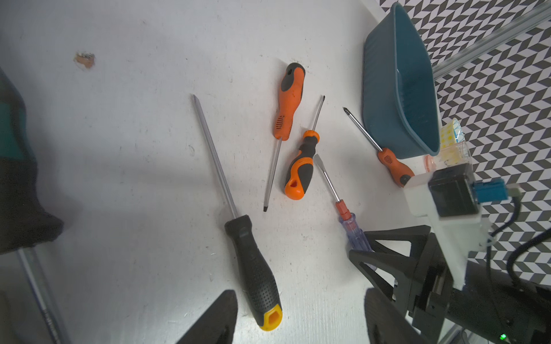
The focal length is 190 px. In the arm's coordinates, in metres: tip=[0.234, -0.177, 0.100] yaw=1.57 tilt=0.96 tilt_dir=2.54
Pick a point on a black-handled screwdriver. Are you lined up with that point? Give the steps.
Black-handled screwdriver: at (253, 268)
Going straight down, the gripper lands at: (225, 269)
Offset right in the image ≈ 0.015 m
Offset up in the image ≈ 0.002 m
Image right, in the arm's axes = (cos(yaw), sin(yaw)) = (cos(1.57), sin(1.57)) = (0.001, 1.000)
Image up, in the arm's axes = (-sin(yaw), cos(yaw)) = (-1.000, 0.001)
Move = offset right * image right + offset up * image up = 0.015 * (0.001, 1.000) + 0.002 * (-1.000, 0.001) = (-0.002, 0.015) m
Goal = tip + move = (0.234, -0.177) + (-0.002, 0.015) = (0.232, -0.162) m
Length of the move = sqrt((-0.002)^2 + 0.015^2) = 0.015 m
Lined up (within 0.02 m)? 0.015 < 0.02, so yes
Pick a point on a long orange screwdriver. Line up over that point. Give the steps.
Long orange screwdriver: at (287, 104)
Going straight down, the gripper lands at: (225, 269)
Offset right in the image ≈ 0.046 m
Offset up in the image ≈ 0.151 m
Image right, in the arm's axes = (cos(yaw), sin(yaw)) = (cos(1.57), sin(1.57)) = (0.001, 1.000)
Image up, in the arm's axes = (-sin(yaw), cos(yaw)) = (-1.000, 0.001)
Move = offset right * image right + offset up * image up = 0.046 * (0.001, 1.000) + 0.151 * (-1.000, 0.001) = (-0.151, 0.046) m
Goal = tip + move = (0.234, -0.177) + (-0.151, 0.046) = (0.083, -0.131) m
Length of the move = sqrt((-0.151)^2 + 0.046^2) = 0.158 m
Lined up already (within 0.02 m)? 0.158 >= 0.02, so no
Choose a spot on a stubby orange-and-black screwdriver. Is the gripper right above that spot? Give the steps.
Stubby orange-and-black screwdriver: at (301, 166)
Going straight down, the gripper lands at: (225, 269)
Offset right in the image ≈ 0.061 m
Offset up in the image ≈ 0.087 m
Image right, in the arm's axes = (cos(yaw), sin(yaw)) = (cos(1.57), sin(1.57)) = (0.001, 1.000)
Image up, in the arm's axes = (-sin(yaw), cos(yaw)) = (-1.000, 0.001)
Move = offset right * image right + offset up * image up = 0.061 * (0.001, 1.000) + 0.087 * (-1.000, 0.001) = (-0.087, 0.061) m
Goal = tip + move = (0.234, -0.177) + (-0.087, 0.061) = (0.147, -0.116) m
Length of the move = sqrt((-0.087)^2 + 0.061^2) = 0.106 m
Lined up (within 0.02 m)? 0.106 >= 0.02, so no
